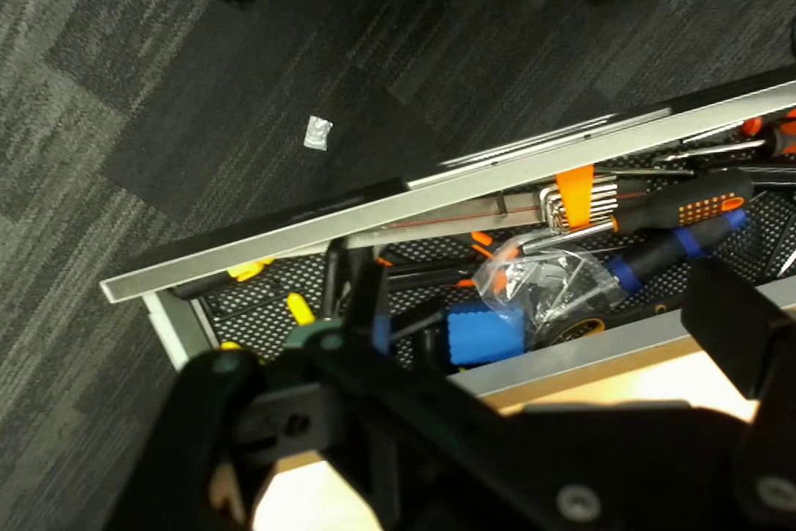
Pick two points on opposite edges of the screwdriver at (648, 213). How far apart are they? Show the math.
True size ~ 19.2 cm
Edge pixels: (522, 249), (752, 184)
Apparent size = sqrt((752 - 522)**2 + (249 - 184)**2) = 239 px
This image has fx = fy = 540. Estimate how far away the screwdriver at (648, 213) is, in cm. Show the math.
Depth = focal length * true size / apparent size = 540 * 19.2 / 239 = 43.4 cm
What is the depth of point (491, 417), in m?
0.084
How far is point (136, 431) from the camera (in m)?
1.359
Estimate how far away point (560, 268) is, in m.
0.446
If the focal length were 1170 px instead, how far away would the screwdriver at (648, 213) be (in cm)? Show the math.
Depth = focal length * true size / apparent size = 1170 * 19.2 / 239 = 94.0 cm
